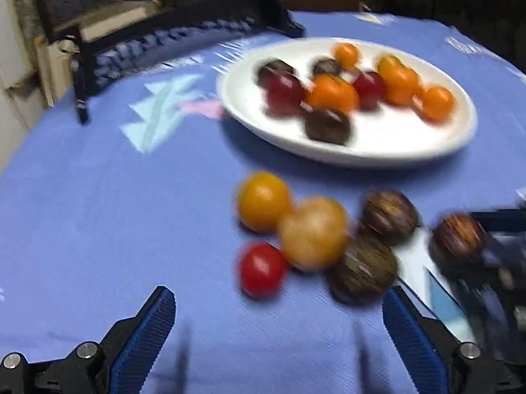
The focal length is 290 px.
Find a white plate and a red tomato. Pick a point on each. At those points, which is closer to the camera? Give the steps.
White plate: at (378, 142), depth ≈ 23.8 cm
Red tomato: at (261, 269), depth ≈ 15.0 cm
Depths: 15.0 < 23.8
Answer: red tomato
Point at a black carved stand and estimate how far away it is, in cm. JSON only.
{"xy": [175, 16], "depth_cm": 36.7}
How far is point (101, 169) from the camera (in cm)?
24.8
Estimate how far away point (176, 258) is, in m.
0.182
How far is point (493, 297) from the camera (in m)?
0.147
